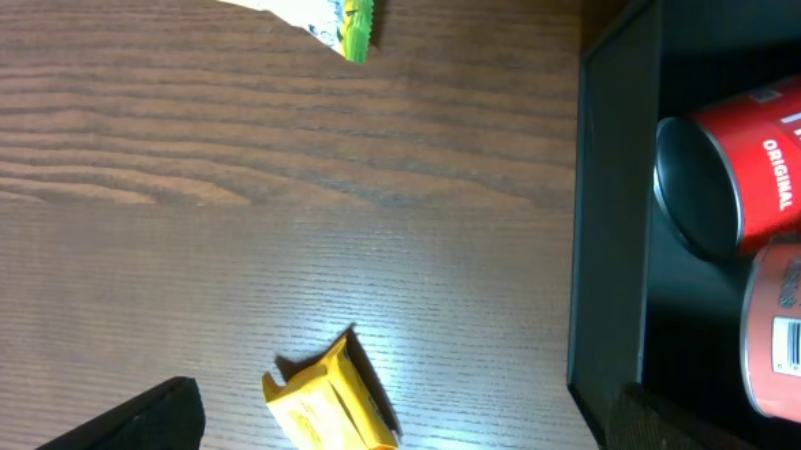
(1) How far across, left or right, is the yellow packet at 324,409 from the jaws?
a) right by 4.2 cm
b) left by 4.2 cm
Solution: b
(2) From the tips of the fingers, how far forward along the approach axis is the can at 745,154?
a) 23.3 cm
b) 6.0 cm
c) 14.8 cm
d) 9.4 cm
Solution: d
(3) Can you tell how far the yellow packet at 324,409 is from the camera?
a) 117.0 cm
b) 53.2 cm
c) 11.0 cm
d) 24.2 cm
Solution: d
(4) In this camera frame, is the can at 745,154 above or below where the gripper is pointing, i.e. should it move up or down?
a) down
b) up
Solution: b
(5) Which direction, left or right, aligns the end effector with the can at 745,154?
a) left
b) right
Solution: b
